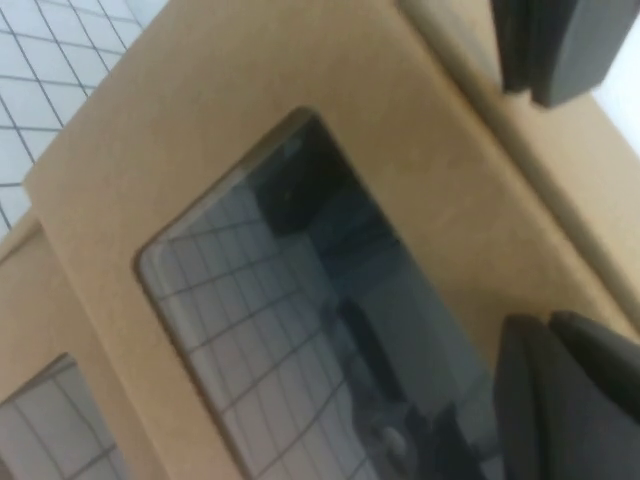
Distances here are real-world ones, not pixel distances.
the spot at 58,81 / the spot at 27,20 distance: 0.070 meters.
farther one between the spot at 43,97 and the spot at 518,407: The spot at 43,97.
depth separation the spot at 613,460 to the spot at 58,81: 0.456 meters.
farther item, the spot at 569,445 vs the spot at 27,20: The spot at 27,20.
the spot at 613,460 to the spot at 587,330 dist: 0.041 meters.
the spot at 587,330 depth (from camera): 0.106 meters.
